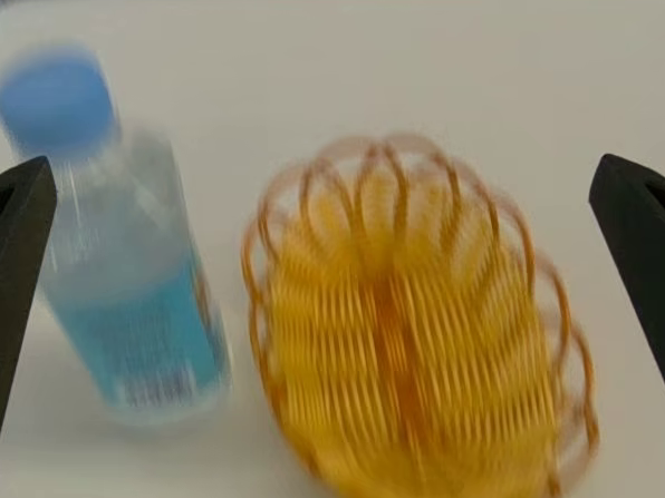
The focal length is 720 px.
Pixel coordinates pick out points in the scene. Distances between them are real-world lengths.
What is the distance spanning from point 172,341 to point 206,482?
7.8cm

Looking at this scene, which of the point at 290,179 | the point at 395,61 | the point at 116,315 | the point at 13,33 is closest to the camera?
the point at 116,315

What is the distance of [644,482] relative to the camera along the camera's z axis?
298mm

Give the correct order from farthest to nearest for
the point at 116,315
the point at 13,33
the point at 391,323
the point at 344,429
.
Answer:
1. the point at 13,33
2. the point at 391,323
3. the point at 344,429
4. the point at 116,315

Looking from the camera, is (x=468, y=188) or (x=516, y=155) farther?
(x=516, y=155)

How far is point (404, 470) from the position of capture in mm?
288

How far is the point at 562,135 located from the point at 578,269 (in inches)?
3.86

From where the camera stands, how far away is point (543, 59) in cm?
46.9

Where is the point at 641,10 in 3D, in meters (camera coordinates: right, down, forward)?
(0.209, -0.163, 0.497)

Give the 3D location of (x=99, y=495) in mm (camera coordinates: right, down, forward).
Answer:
(-99, 104, 301)

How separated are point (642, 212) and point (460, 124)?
0.33 metres

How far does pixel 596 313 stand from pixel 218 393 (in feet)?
0.59

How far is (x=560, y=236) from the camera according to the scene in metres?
0.38

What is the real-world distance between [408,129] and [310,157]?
0.204 feet

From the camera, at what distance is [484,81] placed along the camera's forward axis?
18.02 inches

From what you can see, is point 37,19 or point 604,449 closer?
point 604,449

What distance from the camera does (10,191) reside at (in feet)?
0.34

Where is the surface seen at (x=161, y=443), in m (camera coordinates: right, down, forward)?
(-0.076, 0.085, 0.315)

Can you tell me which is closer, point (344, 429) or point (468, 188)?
point (344, 429)

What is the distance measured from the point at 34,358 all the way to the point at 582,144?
318 millimetres

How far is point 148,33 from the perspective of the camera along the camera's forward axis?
1.683ft

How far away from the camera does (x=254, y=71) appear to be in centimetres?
47.7

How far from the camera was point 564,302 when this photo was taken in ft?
0.95
